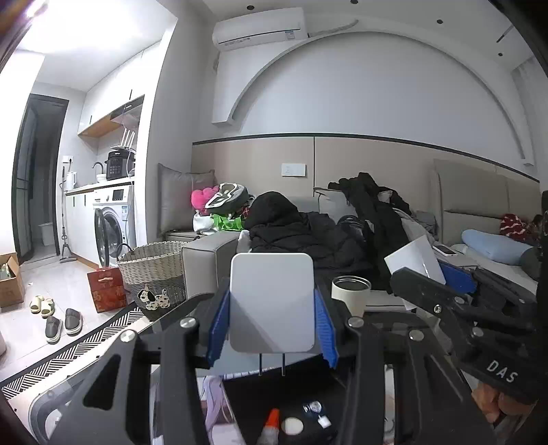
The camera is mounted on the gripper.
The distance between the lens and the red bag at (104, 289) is 102.3 cm.
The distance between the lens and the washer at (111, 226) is 125.9 cm.
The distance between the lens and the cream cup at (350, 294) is 37.7 cm.
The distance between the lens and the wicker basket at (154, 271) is 99.1 cm.
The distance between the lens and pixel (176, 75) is 124.6 cm.
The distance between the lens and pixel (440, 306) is 8.3 cm.
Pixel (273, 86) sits 147.2 cm from the camera.
